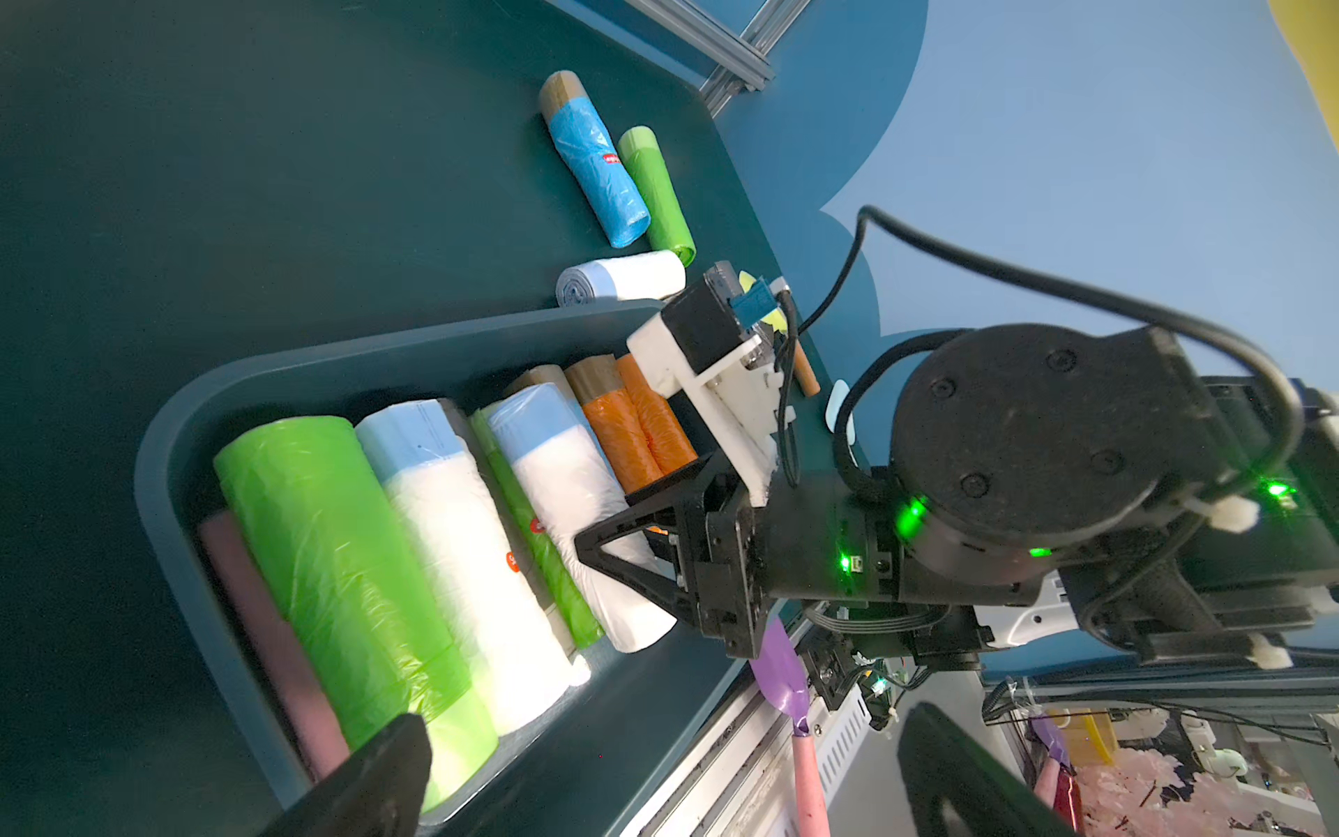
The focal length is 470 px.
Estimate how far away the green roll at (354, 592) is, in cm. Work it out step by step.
Actual size: about 14.2 cm
Opposite edges: (268, 424), (456, 789)
Size in the image = sqrt((456 - 268)^2 + (789 - 424)^2) = 411 px
Distance from the camera = focal length * actual size / size in the image = 470 * 14.2 / 411 = 16.2 cm
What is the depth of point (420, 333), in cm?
23.4
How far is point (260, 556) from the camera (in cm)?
16.6
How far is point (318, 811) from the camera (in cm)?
6.7
